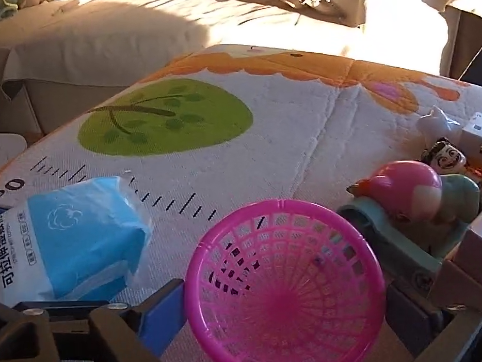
Depth estimate for the pink round toy at [405, 187], please. No need to be exact.
19 cm
From this photo, how wide is the pink round toy at [405, 187]? No need to be exact.
4 cm
